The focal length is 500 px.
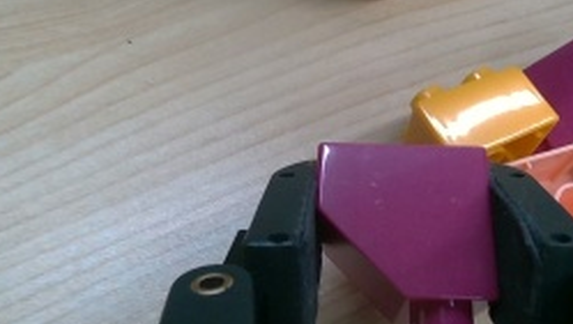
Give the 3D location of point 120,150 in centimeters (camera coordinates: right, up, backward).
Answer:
(-4.6, 0.3, -14.9)

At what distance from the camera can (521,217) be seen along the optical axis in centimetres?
7.6

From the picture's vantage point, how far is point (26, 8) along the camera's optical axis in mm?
176

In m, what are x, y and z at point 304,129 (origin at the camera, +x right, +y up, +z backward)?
(0.006, 0.010, -0.152)

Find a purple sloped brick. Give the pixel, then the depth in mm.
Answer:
[408,214], 88 mm

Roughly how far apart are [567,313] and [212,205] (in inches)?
3.72

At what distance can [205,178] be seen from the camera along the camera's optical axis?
0.144m

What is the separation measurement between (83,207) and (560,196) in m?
0.124

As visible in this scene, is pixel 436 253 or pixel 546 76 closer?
pixel 436 253

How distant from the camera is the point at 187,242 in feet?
0.444

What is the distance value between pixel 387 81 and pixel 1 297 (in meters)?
0.122

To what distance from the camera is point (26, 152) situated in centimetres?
14.9

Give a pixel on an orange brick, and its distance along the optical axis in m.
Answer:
[482,111], 0.117 m

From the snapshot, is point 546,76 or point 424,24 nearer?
point 546,76

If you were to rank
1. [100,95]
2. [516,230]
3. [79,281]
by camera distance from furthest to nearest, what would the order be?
[100,95], [79,281], [516,230]

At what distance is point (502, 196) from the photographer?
0.083 metres

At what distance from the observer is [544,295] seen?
0.069 meters

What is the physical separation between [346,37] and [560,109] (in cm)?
7.2

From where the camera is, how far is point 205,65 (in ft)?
0.538
